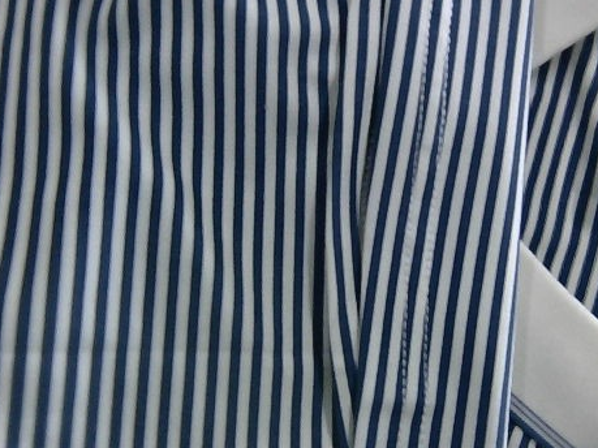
pixel (137, 354) distance from lens:
17cm.
pixel (481, 225) camera depth:
17cm.
pixel (184, 198) observed depth:
18cm.
range pixel (186, 206) to pixel (160, 349):
4cm.
distance pixel (515, 42) to pixel (137, 354):
14cm.
pixel (186, 206) observed depth:
18cm.
pixel (515, 42) depth (from camera):
18cm.
